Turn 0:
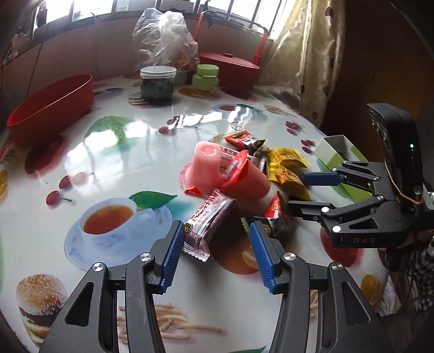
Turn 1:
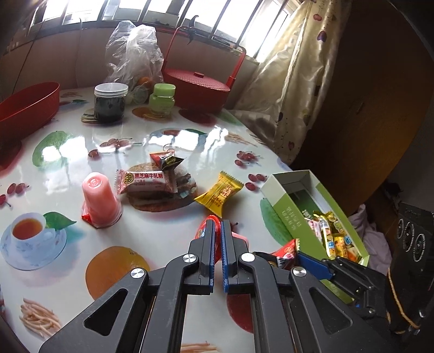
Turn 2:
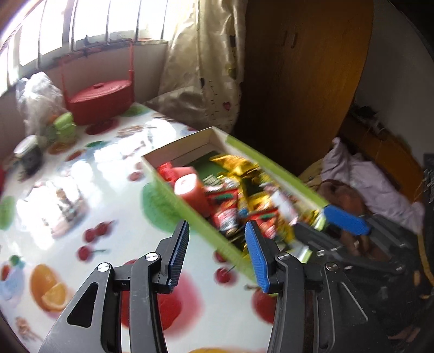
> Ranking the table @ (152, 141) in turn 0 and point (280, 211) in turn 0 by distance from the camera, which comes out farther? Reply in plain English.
Probably the table @ (152, 141) in turn 0.
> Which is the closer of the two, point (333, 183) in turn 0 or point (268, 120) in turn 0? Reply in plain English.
Point (333, 183) in turn 0 is the nearer one.
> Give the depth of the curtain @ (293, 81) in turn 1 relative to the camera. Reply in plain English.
It's roughly 570 mm from the lens.
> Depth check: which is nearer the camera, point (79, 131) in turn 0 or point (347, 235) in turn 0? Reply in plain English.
Point (347, 235) in turn 0 is closer.
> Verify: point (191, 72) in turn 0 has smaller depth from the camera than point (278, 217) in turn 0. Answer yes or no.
No.
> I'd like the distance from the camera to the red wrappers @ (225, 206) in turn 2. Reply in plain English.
It's roughly 179 mm from the lens.
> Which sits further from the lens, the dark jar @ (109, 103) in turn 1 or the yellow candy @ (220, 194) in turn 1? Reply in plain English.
Looks like the dark jar.
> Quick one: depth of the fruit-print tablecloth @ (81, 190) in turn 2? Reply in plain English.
Maybe 199 mm.
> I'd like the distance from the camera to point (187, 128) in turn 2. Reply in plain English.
About 354 mm.
